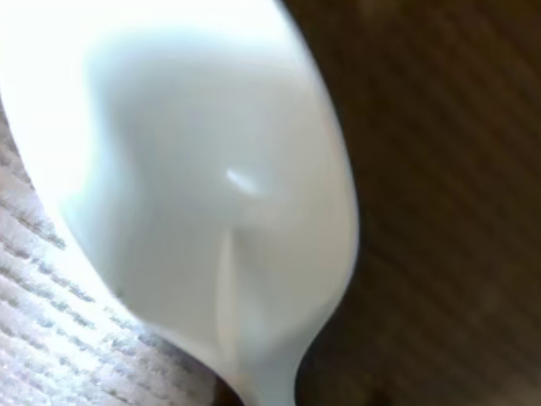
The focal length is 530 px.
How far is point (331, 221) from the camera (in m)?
0.071
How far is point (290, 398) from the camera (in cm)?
8.7
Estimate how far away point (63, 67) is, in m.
0.063
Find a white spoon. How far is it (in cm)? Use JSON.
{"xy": [172, 123], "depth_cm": 6.5}
